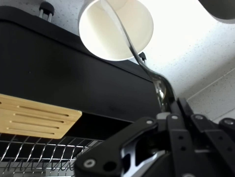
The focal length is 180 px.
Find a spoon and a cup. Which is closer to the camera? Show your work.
Spoon: at (164, 91), depth: about 16.6 cm
Cup: at (102, 44), depth: about 23.2 cm
Depths: 16.6 < 23.2
Closer to the camera: spoon
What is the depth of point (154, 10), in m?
0.325
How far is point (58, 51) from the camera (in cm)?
22.6
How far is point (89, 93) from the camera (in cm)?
21.7
